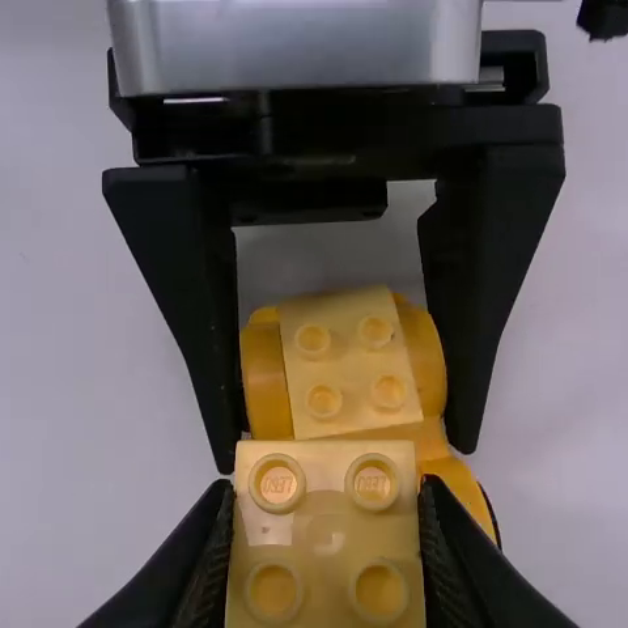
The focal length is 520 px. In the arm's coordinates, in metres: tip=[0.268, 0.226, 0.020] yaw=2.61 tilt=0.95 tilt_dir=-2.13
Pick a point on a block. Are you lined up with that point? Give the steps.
Block: pixel (326, 546)
Spot straight below the gripper: (329, 508)
Gap right in the picture ≈ 0.000 m
Gap up in the picture ≈ -0.007 m
Picture right, in the arm's axes = (cos(yaw), sin(yaw)) = (cos(2.61), sin(2.61)) = (-0.862, 0.507)
Picture up, in the arm's axes = (-sin(yaw), cos(yaw)) = (-0.507, -0.862)
Move = gap right * picture right + gap up * picture up = 0.000 * (-0.862, 0.507) + (-0.007) * (-0.507, -0.862) = (0.004, 0.006) m
New position = tip + move = (0.268, 0.226) + (0.004, 0.006) = (0.272, 0.232) m
Length of the move = sqrt(0.004^2 + 0.006^2) = 0.007 m
Lined up (within 0.02 m)? 0.007 < 0.02, so yes
